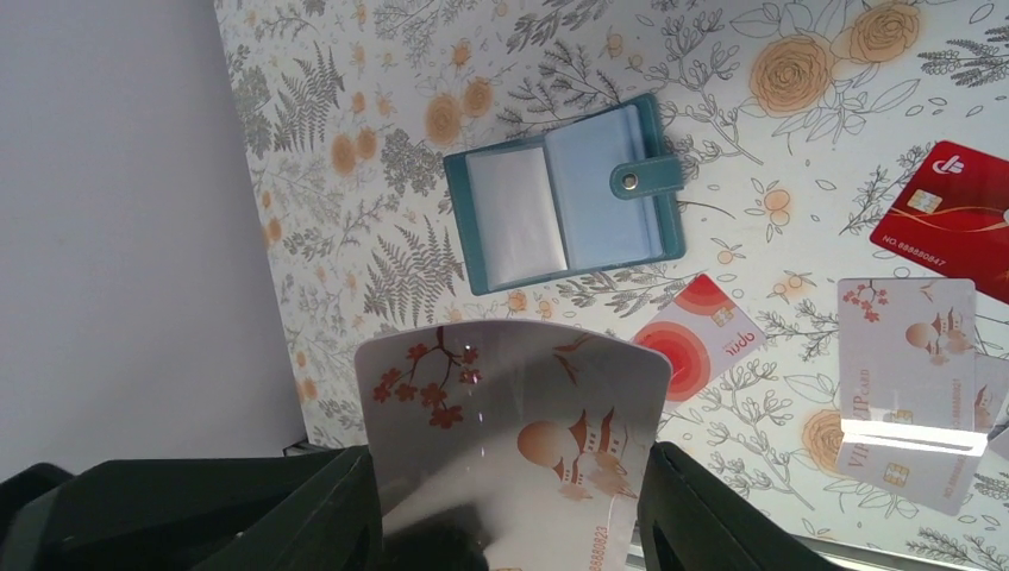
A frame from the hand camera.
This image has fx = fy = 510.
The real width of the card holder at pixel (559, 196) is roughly 3.9 inches.
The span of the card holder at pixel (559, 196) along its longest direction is 6.2 inches.
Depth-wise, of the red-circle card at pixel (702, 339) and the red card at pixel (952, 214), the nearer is the red card.
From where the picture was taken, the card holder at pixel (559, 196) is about 13.9 inches away.
